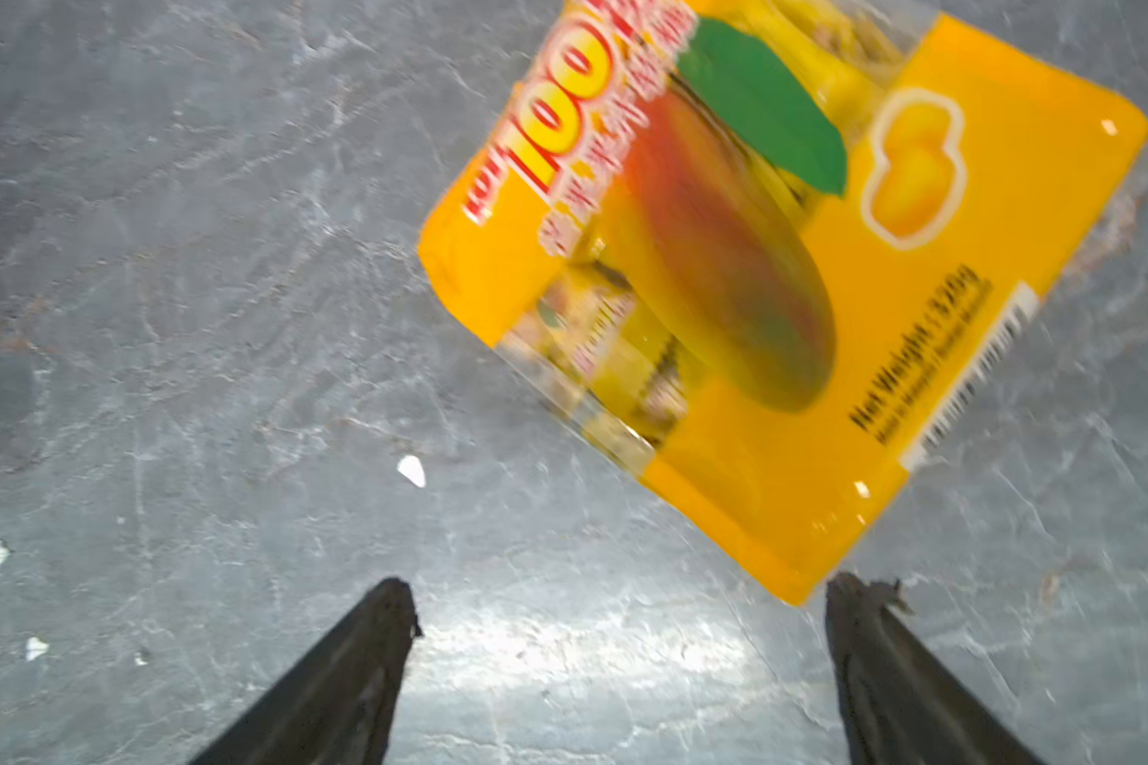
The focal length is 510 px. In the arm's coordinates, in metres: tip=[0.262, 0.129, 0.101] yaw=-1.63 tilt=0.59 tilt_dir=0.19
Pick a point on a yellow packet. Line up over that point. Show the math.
Yellow packet: at (768, 213)
Spot straight below the gripper: (651, 493)
Gap right in the image ~ 0.035 m
Gap up in the image ~ 0.077 m
Image right, in the arm's axes = (cos(yaw), sin(yaw)) = (cos(-1.63), sin(-1.63)) = (-0.059, -0.998)
Image up, in the arm's axes = (-sin(yaw), cos(yaw)) = (0.998, -0.059)
Move = gap right * image right + gap up * image up = 0.035 * (-0.059, -0.998) + 0.077 * (0.998, -0.059) = (0.075, -0.039) m
New position = tip + move = (0.262, 0.129) + (0.075, -0.039) = (0.337, 0.090) m
Distance to move = sqrt(0.075**2 + (-0.039)**2) = 0.085 m
Lined up already (within 0.02 m)? 0.085 >= 0.02, so no
